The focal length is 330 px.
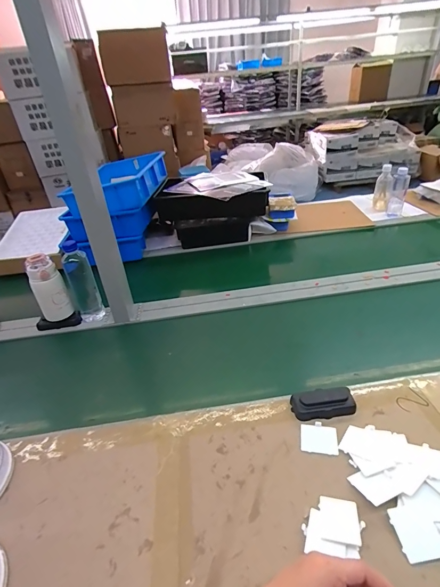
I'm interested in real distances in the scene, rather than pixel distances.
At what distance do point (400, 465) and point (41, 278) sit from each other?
789mm

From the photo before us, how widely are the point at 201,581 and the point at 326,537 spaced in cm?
16.2

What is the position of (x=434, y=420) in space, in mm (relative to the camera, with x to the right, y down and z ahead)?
(357, 212, 543)

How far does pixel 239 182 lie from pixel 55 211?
2.394ft

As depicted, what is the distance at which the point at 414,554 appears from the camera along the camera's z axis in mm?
392

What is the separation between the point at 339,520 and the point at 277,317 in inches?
17.55

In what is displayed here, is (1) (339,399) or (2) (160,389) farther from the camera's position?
(2) (160,389)

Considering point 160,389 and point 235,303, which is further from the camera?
point 235,303

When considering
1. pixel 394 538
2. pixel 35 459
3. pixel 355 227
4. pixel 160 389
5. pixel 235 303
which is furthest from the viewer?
pixel 355 227

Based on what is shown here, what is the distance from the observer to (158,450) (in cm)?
53.2

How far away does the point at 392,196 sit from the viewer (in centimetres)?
130.0

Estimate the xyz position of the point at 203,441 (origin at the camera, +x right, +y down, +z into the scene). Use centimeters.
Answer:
(-2.8, 24.5, 54.1)

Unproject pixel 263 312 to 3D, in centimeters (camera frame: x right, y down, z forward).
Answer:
(10.9, 4.7, 80.5)

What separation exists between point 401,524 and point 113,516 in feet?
1.255

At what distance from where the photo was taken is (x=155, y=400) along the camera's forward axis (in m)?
0.715

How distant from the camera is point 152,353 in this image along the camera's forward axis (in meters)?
0.747

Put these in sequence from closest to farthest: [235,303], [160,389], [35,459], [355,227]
[35,459] → [160,389] → [235,303] → [355,227]

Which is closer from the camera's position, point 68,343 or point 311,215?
point 68,343

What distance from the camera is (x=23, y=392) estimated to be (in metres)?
0.689

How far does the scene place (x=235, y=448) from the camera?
528 mm

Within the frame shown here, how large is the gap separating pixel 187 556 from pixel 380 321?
0.628 m

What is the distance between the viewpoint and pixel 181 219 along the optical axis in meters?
1.296

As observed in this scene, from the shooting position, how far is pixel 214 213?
1.304 m
